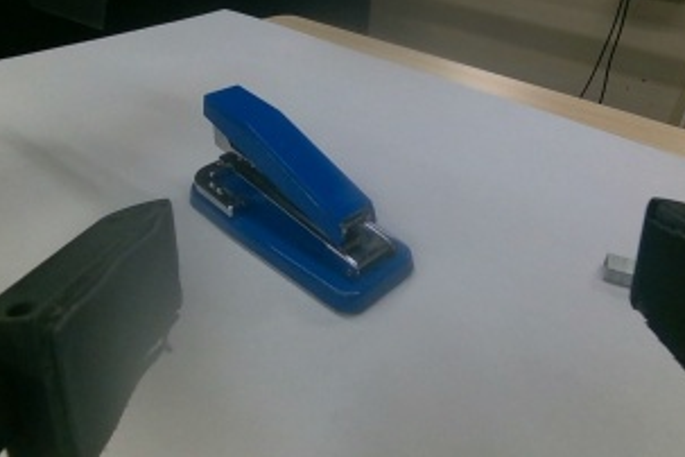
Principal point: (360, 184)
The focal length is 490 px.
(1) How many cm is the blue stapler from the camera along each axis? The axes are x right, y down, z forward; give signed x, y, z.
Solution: -4.5, 0.3, 25.2
